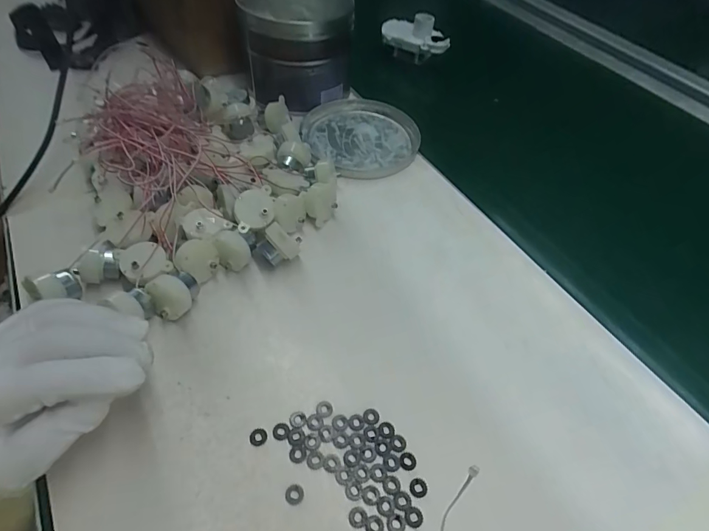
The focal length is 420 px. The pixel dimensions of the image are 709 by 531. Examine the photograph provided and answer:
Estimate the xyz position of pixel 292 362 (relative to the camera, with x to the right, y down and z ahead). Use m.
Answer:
(-0.044, 0.069, 0.298)

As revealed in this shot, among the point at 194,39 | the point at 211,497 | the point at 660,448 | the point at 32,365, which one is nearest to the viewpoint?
the point at 32,365

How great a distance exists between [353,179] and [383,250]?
95 mm

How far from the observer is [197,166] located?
0.352 meters

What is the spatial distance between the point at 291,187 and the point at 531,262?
22.7cm

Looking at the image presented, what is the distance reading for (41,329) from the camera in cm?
22.9

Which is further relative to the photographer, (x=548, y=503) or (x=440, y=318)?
(x=440, y=318)

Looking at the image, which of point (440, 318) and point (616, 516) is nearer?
point (616, 516)

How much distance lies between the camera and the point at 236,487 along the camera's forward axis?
0.797 feet

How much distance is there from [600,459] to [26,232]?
1.604ft

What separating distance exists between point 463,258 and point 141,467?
11.19 inches

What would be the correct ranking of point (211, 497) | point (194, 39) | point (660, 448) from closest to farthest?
point (211, 497) < point (660, 448) < point (194, 39)

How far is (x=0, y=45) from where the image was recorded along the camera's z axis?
1.718ft

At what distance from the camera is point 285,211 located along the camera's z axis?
1.162 feet

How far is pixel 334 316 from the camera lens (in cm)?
32.6

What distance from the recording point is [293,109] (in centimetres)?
47.9

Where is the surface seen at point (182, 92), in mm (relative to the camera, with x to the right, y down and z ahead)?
(-161, -162, 390)

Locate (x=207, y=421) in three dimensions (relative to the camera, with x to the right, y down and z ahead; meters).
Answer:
(-0.094, 0.100, 0.267)

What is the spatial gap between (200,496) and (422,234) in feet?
0.861

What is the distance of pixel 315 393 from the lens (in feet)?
0.927

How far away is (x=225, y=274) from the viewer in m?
0.338

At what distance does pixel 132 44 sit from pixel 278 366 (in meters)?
0.499

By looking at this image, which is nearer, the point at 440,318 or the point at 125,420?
the point at 125,420
